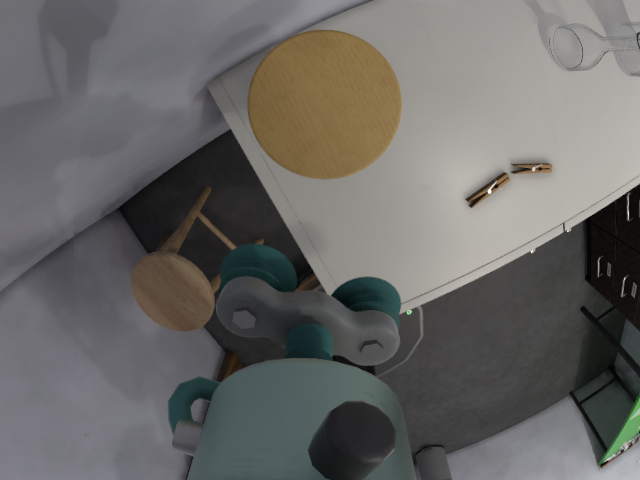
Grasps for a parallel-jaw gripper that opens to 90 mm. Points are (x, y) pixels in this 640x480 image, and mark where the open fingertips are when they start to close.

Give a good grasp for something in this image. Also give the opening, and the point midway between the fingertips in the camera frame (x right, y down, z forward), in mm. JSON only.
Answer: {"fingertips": [[482, 178], [492, 198]], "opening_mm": 35, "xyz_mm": [229, -70, 382]}

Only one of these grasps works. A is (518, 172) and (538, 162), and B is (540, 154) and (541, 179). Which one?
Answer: B

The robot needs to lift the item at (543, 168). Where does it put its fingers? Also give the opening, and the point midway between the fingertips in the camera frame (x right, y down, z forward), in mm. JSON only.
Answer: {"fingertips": [[530, 181], [531, 155]], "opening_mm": 38, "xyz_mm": [300, -102, 367]}

